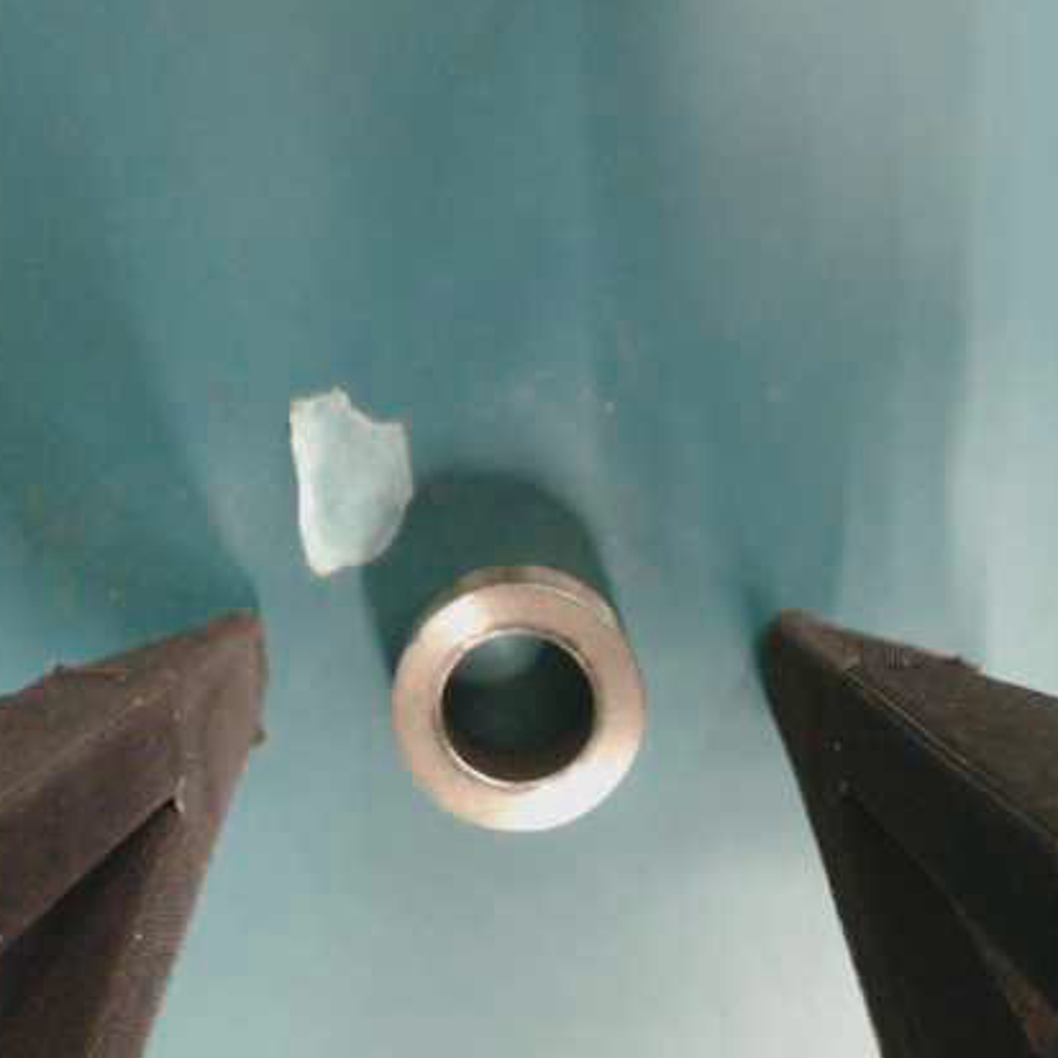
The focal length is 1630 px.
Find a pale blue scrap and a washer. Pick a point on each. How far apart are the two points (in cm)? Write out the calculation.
Pale blue scrap: pixel (349, 477), depth ~ 16.3 cm
Washer: pixel (518, 700), depth ~ 16.7 cm
Gap in the image plane ~ 2.8 cm
Depth gap = 16.7 - 16.3 = 0.4 cm
Total distance = sqrt(gap in the image plane**2 + depth gap**2) = sqrt(2.8**2 + 0.4**2) = 2.8 cm
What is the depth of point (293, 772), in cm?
16.9
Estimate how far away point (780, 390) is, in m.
0.162
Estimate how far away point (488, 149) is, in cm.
15.7
